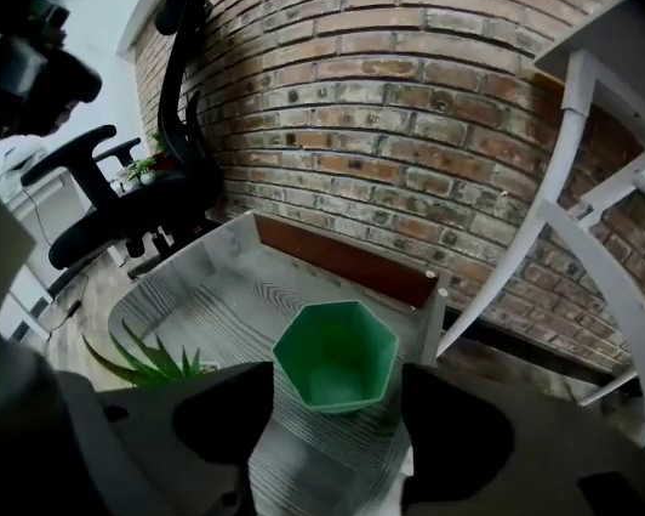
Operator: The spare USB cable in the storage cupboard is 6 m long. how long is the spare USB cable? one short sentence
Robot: The spare USB cable is 6 m long.
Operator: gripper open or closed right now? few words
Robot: Open, jaws apart
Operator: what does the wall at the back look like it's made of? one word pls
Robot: Brick
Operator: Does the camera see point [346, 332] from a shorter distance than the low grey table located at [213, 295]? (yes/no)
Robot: yes
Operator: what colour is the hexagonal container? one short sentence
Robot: The hexagonal container is green.
